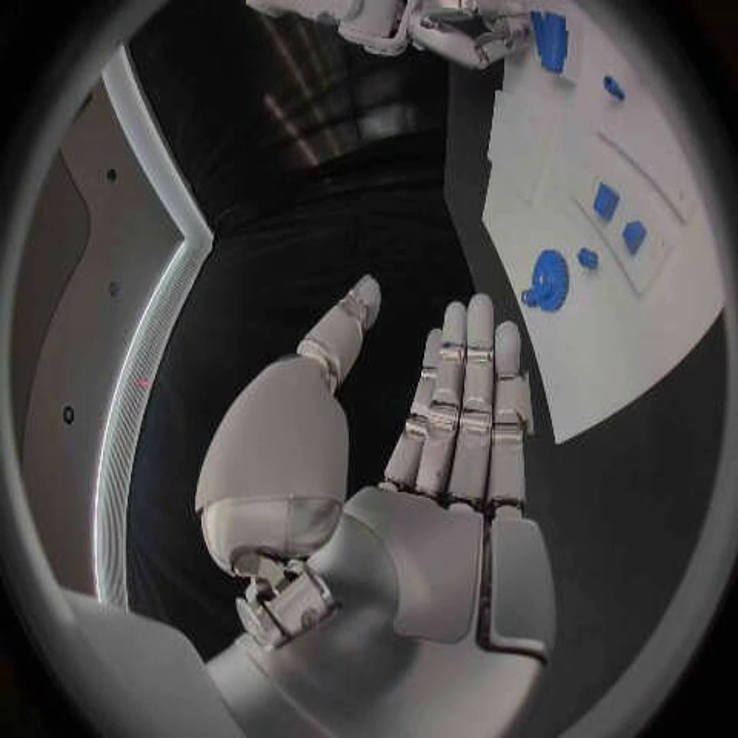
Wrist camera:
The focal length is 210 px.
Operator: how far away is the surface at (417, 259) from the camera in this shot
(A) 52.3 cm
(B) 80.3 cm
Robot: (B)
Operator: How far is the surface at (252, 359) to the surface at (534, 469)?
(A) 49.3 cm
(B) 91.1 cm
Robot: (B)
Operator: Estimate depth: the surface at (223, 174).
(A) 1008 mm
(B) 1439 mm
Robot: (A)
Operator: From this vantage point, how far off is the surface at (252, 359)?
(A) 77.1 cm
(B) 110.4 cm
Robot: (A)
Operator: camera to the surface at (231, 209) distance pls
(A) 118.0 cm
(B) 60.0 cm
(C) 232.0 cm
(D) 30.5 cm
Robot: (A)
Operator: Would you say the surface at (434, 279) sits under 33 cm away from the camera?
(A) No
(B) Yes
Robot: (A)
